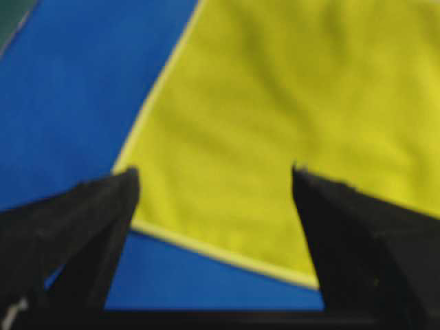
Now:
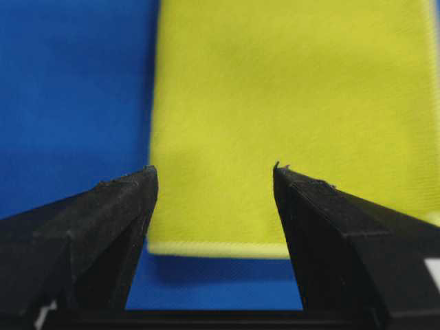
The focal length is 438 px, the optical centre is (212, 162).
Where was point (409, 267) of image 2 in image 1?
on the gripper
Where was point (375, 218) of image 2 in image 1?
on the gripper
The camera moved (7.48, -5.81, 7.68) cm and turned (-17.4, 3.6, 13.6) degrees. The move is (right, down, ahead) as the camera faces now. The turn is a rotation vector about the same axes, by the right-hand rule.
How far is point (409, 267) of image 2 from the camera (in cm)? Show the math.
Same point in image 1: it moves with the camera, so can't triangulate
Estimated depth ≈ 7.1 cm
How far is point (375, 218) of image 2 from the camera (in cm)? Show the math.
Same point in image 1: it moves with the camera, so can't triangulate
Estimated depth ≈ 9.0 cm
